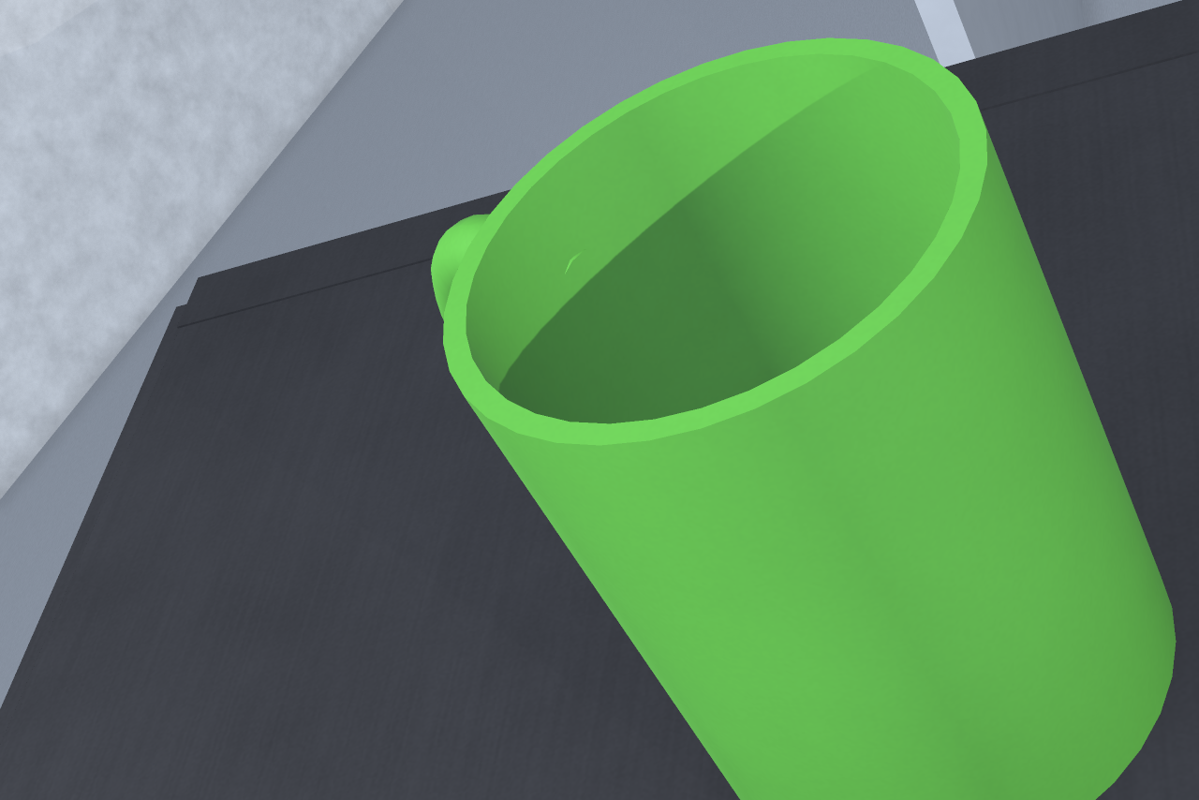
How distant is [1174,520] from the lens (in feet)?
0.87

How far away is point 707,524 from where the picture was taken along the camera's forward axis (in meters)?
0.20

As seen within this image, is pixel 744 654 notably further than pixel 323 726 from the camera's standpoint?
No

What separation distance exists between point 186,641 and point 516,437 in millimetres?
159

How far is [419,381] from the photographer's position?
36.9 centimetres

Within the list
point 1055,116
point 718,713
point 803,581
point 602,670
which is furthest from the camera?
point 1055,116

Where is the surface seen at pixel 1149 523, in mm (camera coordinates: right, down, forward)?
(78, 17, 268)

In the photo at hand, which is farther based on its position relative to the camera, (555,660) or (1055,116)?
(1055,116)

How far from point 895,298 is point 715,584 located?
3.9 cm

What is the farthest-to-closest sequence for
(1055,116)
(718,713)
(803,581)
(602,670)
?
(1055,116) → (602,670) → (718,713) → (803,581)

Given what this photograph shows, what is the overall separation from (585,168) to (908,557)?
0.07 m

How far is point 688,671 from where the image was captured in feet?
0.75

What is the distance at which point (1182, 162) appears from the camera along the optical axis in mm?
318

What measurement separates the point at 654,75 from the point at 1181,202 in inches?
121.34

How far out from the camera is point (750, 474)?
196 mm

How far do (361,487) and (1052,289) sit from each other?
13.1 centimetres

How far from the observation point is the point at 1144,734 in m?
0.24

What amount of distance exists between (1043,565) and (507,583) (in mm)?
120

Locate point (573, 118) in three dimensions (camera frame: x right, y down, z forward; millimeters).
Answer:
(-46, -498, 3362)

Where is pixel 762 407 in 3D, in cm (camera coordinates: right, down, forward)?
(1.6, 0.1, 19.0)

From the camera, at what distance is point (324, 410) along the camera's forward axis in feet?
1.23

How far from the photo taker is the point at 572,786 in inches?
11.03
